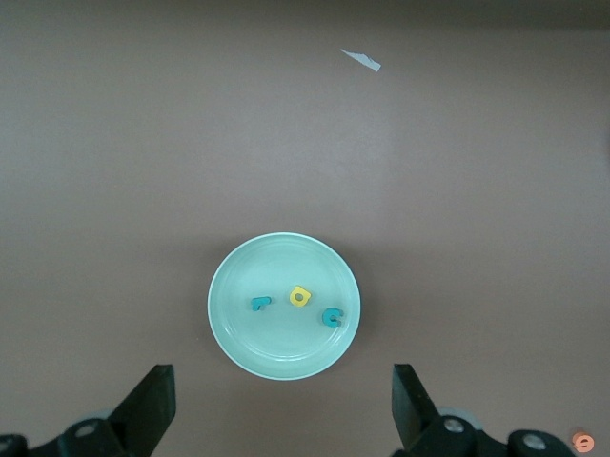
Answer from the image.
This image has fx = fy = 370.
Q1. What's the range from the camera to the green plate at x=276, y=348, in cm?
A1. Close to 50.5 cm.

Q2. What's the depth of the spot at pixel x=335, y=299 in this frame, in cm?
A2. Close to 49.7 cm.

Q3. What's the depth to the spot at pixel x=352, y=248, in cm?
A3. It's about 49.4 cm away.

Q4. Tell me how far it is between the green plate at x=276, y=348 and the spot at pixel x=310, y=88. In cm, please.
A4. It comes to 34.9 cm.

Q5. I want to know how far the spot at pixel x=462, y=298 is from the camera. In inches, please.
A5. It's about 19.7 in away.

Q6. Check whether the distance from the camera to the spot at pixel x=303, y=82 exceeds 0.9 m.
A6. Nope.

